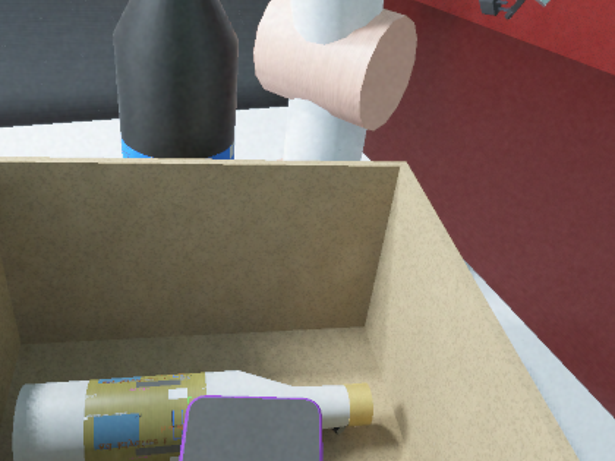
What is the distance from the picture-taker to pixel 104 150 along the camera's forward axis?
0.778 m

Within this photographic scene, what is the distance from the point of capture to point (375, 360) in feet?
1.756

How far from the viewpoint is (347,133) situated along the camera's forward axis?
0.622m

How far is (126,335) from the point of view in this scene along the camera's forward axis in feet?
1.723

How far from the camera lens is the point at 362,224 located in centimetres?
49.8

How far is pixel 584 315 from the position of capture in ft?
5.660

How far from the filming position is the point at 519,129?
8.844 ft
